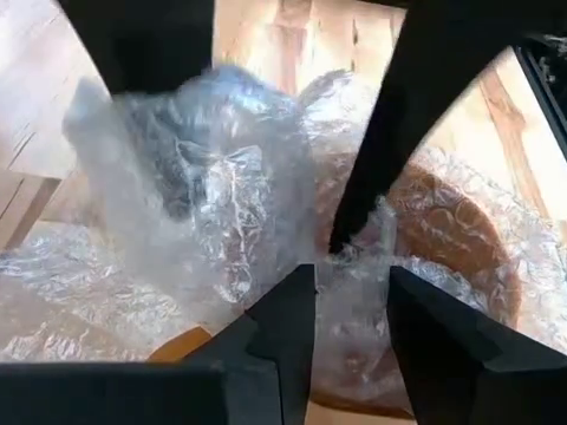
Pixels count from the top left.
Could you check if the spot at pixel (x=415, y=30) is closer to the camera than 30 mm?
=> no
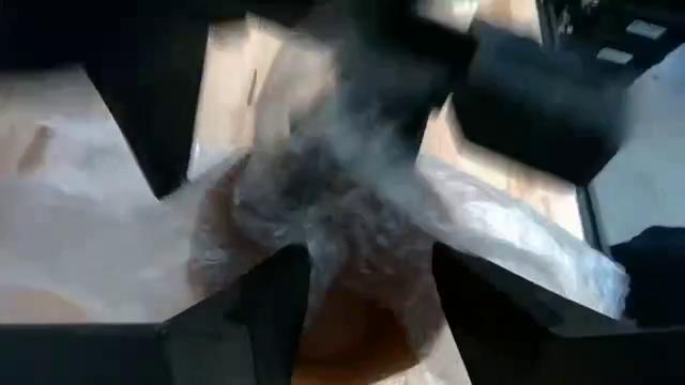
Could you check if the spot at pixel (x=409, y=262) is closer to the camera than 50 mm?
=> no
